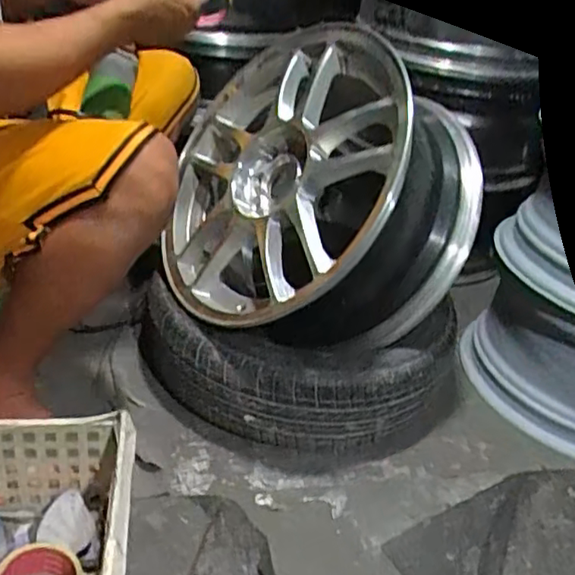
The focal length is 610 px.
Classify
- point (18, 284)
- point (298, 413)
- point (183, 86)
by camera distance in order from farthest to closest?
point (183, 86) > point (298, 413) > point (18, 284)

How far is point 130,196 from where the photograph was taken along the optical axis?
67.4cm

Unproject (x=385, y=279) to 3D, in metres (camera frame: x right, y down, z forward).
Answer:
(0.137, -0.011, 0.849)

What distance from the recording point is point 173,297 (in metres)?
0.949

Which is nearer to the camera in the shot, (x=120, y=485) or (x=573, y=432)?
(x=120, y=485)

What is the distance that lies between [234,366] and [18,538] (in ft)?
1.069

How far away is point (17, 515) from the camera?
72.4 centimetres

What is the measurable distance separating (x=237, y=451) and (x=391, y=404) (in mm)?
228

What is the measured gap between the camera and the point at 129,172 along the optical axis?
66.0 cm

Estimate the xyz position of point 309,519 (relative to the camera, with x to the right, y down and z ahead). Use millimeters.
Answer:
(28, 301, 792)

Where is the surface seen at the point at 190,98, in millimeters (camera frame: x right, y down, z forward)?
(-158, -307, 989)

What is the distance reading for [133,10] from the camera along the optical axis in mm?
710

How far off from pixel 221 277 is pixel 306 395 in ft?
0.782

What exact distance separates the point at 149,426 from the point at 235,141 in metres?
0.482

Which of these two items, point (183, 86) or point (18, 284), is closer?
point (18, 284)

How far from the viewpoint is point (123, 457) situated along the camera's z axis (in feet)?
2.162

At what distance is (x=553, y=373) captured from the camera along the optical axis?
99.4cm

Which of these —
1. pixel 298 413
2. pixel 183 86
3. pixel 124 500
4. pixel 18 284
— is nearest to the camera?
pixel 124 500

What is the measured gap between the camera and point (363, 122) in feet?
2.590

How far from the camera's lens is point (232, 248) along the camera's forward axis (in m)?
0.894

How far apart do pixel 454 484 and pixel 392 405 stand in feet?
0.479

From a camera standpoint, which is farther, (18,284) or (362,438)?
(362,438)

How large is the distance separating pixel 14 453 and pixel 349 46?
681 mm
